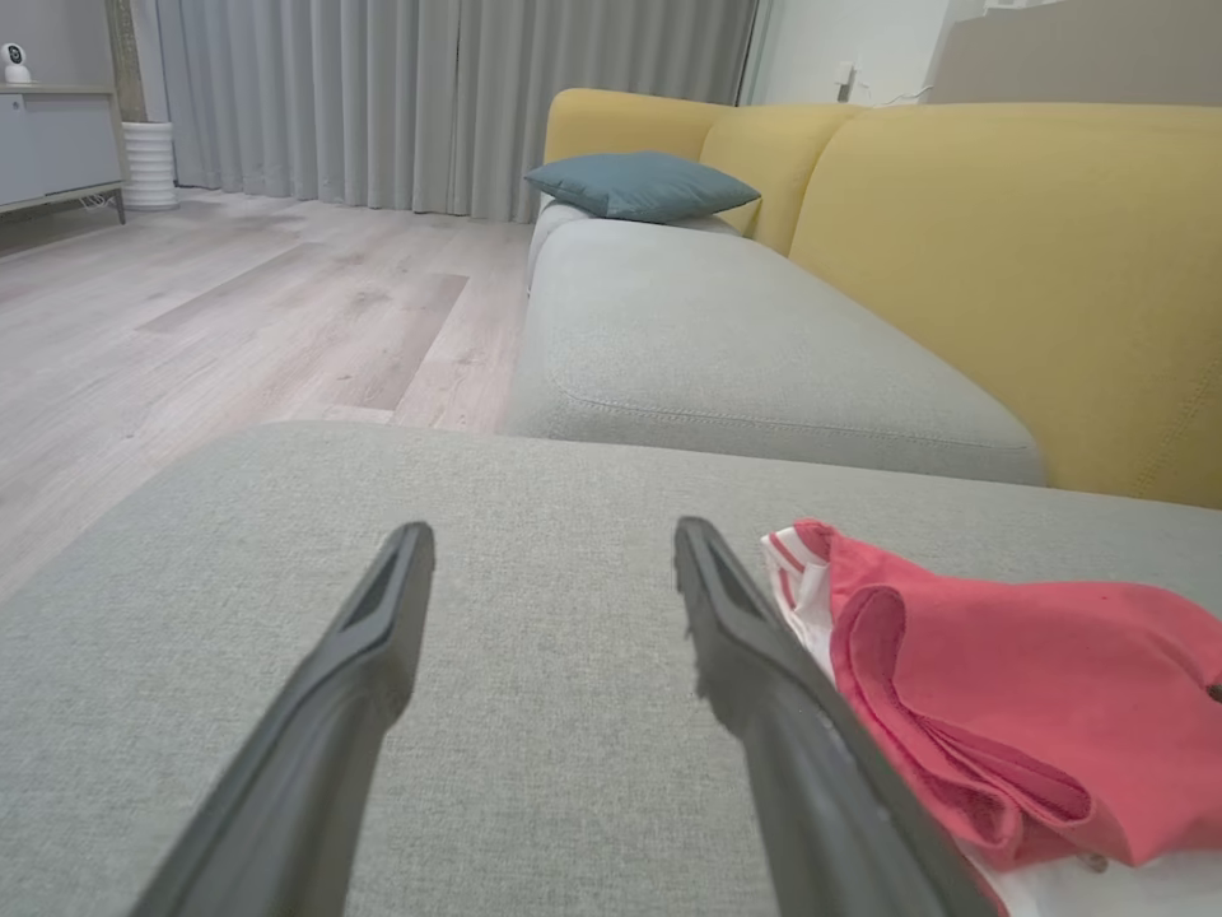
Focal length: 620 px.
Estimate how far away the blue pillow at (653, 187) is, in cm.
170.9
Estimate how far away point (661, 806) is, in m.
0.206
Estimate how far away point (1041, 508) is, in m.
0.423
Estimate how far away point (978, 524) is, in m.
0.385
